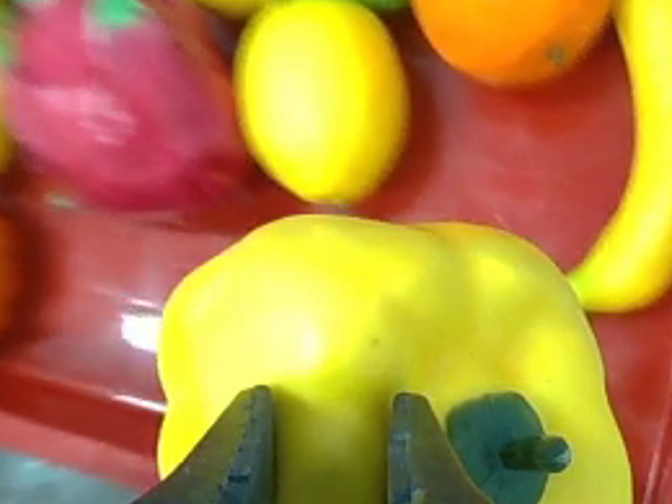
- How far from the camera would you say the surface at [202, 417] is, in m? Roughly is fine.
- 0.16 m
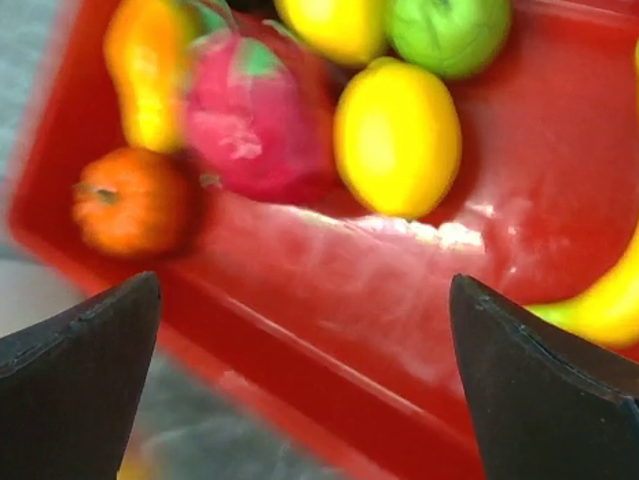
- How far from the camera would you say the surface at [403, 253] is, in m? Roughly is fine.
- 0.33 m
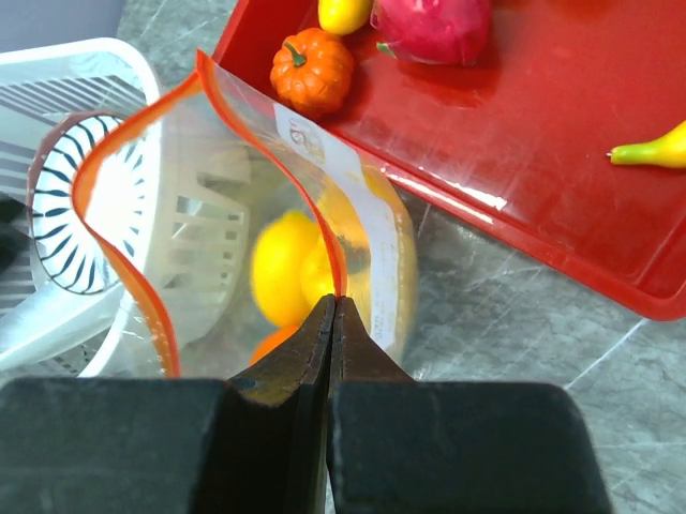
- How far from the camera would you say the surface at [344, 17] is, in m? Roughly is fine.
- 0.39 m
